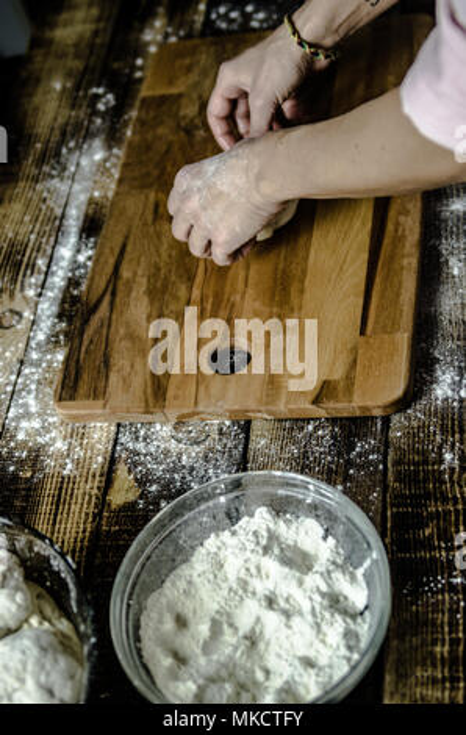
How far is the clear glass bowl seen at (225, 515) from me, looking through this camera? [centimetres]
88.1 centimetres.

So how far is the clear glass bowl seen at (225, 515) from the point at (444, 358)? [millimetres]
222 millimetres.

